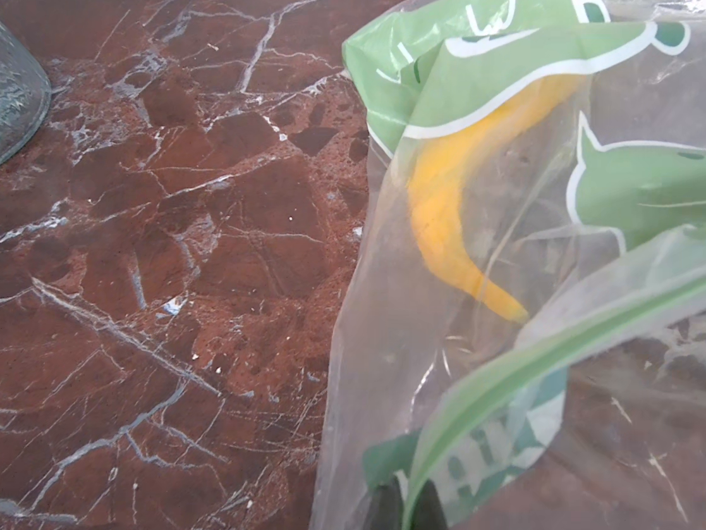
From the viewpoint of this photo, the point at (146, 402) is 22.8 cm away.
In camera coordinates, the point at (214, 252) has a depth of 26.1 cm.
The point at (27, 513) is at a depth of 21.5 cm.
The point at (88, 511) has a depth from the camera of 21.0 cm.
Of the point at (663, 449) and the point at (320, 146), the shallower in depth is the point at (663, 449).
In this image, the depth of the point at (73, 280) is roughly 26.9 cm.
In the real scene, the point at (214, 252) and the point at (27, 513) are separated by 13.9 cm, point to point.
